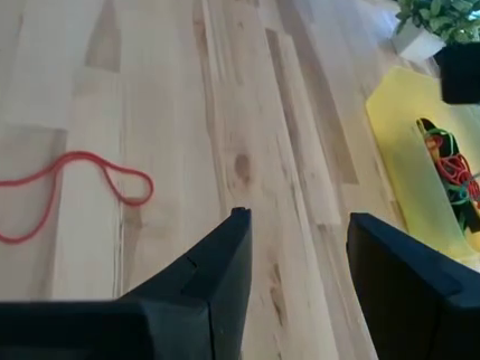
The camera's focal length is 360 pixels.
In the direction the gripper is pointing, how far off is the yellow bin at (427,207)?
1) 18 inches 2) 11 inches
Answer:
2) 11 inches
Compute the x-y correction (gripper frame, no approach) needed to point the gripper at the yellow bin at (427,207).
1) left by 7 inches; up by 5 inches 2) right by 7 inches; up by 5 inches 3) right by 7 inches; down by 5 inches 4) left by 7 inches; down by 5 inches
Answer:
3) right by 7 inches; down by 5 inches
